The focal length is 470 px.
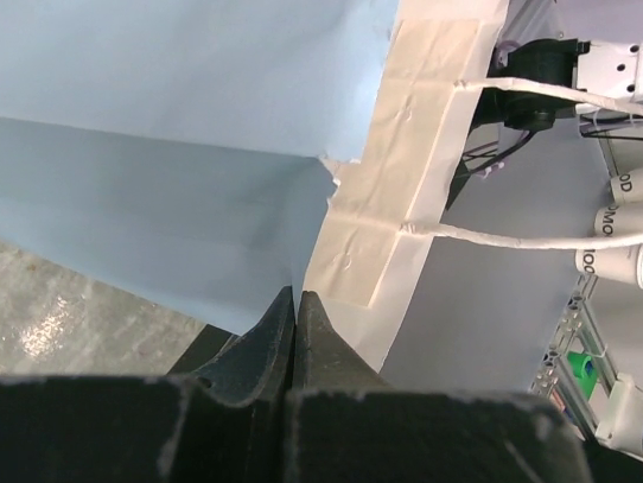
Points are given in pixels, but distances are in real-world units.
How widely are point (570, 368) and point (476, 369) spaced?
0.295m

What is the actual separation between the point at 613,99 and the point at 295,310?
44.5 cm

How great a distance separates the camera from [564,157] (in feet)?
2.518

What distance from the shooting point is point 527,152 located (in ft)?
2.278

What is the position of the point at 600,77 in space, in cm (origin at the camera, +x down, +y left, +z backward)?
(-15.6, -26.6, -43.9)

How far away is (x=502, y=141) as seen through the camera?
0.650 meters

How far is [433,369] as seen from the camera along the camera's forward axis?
0.589 meters

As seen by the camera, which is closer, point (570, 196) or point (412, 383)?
point (412, 383)

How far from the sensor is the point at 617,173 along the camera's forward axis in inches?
35.04

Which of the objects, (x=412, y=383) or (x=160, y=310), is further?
(x=412, y=383)

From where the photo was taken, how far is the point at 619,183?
86.0 centimetres

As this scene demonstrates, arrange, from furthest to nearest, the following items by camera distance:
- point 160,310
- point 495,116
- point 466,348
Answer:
point 466,348 → point 495,116 → point 160,310

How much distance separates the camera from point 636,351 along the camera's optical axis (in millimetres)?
1028

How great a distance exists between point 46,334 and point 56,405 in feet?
1.128

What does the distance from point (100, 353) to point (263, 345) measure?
0.303 metres

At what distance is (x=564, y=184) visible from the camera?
77.5cm

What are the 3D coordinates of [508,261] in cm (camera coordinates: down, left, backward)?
(3.0, -27.6, -68.5)

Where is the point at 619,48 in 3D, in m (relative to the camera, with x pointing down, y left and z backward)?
(-0.180, -0.278, -0.430)

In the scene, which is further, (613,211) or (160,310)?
(613,211)

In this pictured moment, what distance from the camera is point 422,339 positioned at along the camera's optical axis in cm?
57.4

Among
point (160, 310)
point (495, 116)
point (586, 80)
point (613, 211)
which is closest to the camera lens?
point (160, 310)

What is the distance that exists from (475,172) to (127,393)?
2.064ft

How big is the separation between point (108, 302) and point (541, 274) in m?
0.658
